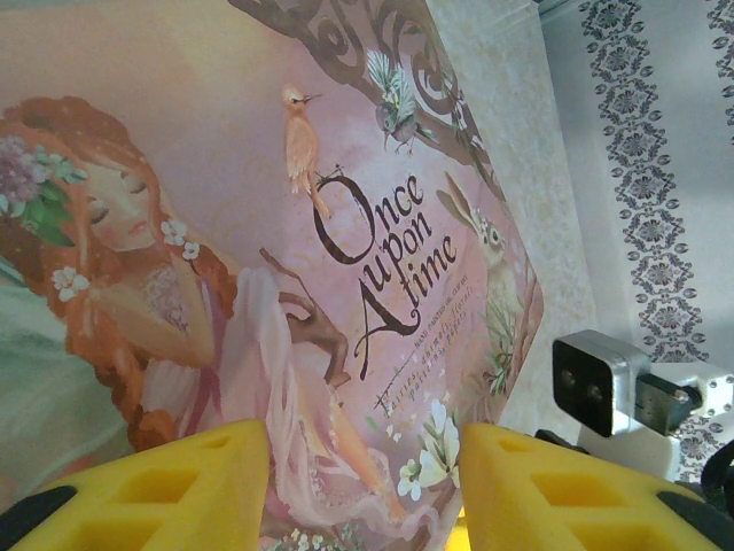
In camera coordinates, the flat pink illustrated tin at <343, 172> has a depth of 13.7 centimetres.
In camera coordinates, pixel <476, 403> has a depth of 17.6 centimetres.
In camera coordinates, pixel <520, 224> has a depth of 45.4 centimetres.
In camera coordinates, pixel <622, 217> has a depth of 62.8 centimetres.
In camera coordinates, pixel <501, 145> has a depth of 44.7 centimetres.
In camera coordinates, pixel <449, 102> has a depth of 19.2 centimetres.
